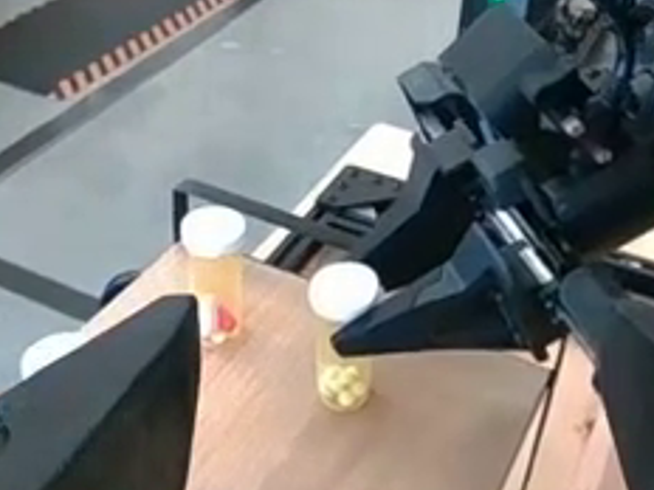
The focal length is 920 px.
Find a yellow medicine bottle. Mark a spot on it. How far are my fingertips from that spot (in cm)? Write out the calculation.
Where the fingertips would meet: pixel (420, 344), depth: about 11.0 cm
Yellow medicine bottle: pixel (345, 285), depth: about 36.4 cm
Ahead = object depth - fingertip depth = 36.4 - 11.0 = 25.4 cm
Right of the fingertips: about -0.6 cm
Down from the fingertips: about 2.1 cm
Distance = sqrt(ahead^2 + right^2 + down^2) = sqrt(25.4^2 + (-0.6)^2 + 2.1^2) = 25.5 cm
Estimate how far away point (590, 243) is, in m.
0.349
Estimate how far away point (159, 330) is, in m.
0.094
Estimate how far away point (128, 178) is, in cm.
229.0
